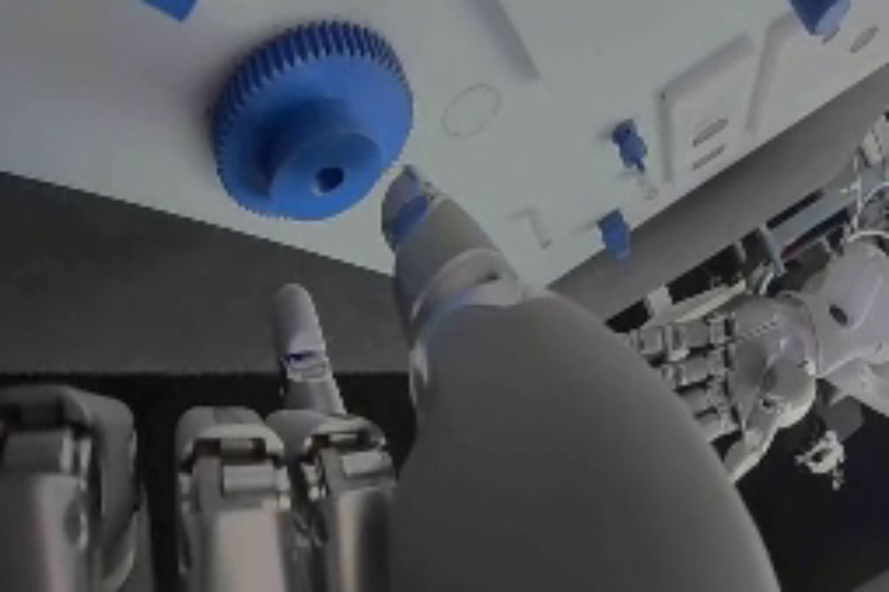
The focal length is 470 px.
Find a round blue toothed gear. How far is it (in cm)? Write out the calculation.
Position in the image: (320, 110)
Edge pixels: (313, 26), (313, 218)
Size in the image = 218 − 26 = 192 px
Real size ≈ 4.6 cm
Depth = focal length × real size / size in the image = 470 × 4.6 / 192 = 11.3 cm
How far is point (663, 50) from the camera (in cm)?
16.8
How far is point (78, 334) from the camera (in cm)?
17.9
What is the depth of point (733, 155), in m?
0.292
